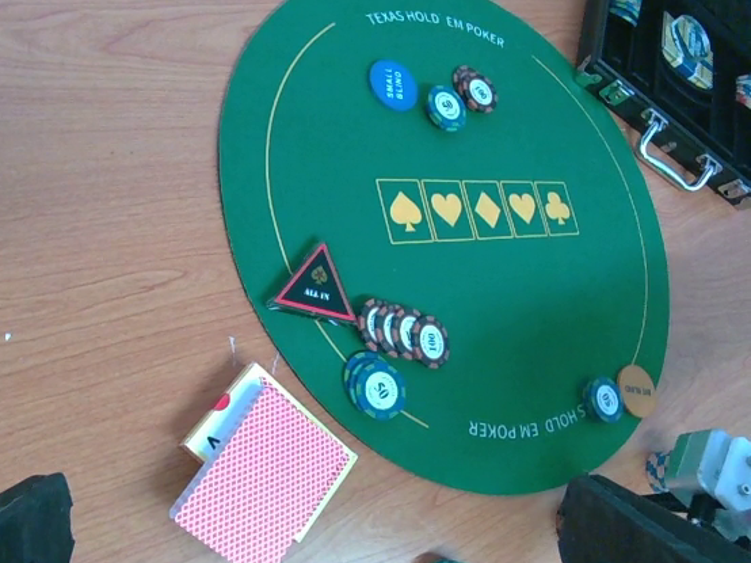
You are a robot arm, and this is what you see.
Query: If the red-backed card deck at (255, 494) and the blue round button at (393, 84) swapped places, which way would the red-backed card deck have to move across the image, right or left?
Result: Right
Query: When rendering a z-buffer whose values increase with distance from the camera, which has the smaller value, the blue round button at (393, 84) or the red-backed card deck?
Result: The red-backed card deck
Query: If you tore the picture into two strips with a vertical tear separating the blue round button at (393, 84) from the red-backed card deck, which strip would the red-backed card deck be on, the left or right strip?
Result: Left
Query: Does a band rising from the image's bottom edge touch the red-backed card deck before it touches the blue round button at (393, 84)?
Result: Yes
